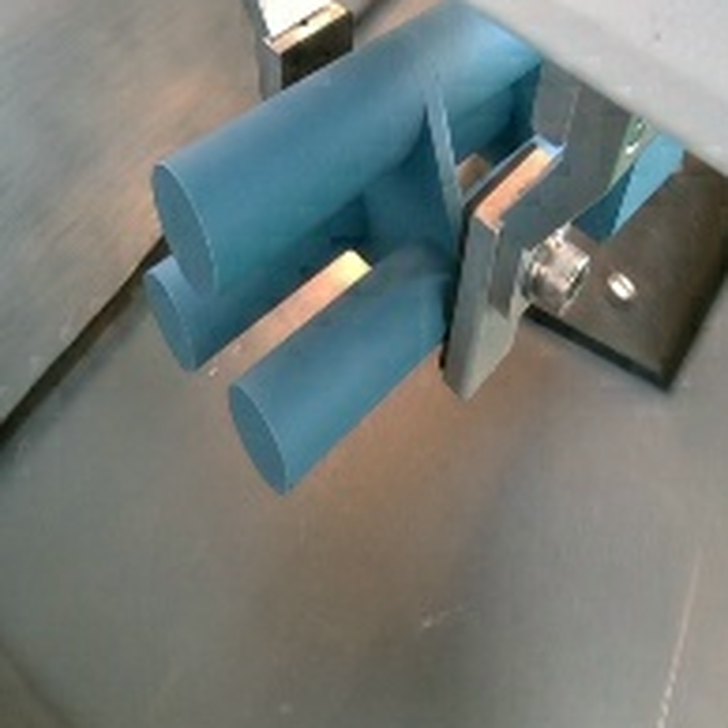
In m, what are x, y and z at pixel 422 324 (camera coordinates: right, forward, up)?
(0.012, 0.124, 0.006)

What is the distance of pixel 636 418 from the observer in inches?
9.51

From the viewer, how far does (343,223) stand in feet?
0.464

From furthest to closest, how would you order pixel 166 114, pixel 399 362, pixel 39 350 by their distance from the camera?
pixel 166 114
pixel 39 350
pixel 399 362

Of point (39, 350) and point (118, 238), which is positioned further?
point (118, 238)

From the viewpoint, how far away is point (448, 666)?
0.196 meters

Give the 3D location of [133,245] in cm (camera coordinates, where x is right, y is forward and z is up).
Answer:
(-10.7, 27.0, 4.1)

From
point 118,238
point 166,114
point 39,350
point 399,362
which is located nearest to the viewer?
point 399,362

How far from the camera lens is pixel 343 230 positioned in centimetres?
14.2

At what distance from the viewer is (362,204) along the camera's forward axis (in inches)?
5.70

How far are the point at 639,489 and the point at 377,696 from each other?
0.117m

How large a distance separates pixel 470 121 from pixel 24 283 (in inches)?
7.70

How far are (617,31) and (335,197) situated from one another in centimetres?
6.0

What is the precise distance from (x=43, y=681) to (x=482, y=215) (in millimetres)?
185

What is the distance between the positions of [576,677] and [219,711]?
11.8cm

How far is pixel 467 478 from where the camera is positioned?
0.752 feet

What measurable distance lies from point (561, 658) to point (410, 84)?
5.92 inches

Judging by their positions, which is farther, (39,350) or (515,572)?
(39,350)

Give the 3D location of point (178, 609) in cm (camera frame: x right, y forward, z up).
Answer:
(-6.6, 20.5, -6.6)

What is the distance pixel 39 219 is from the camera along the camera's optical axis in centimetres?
24.7

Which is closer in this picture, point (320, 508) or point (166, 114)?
point (320, 508)

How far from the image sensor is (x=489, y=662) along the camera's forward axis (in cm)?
19.6

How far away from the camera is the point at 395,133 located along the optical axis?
12.1cm
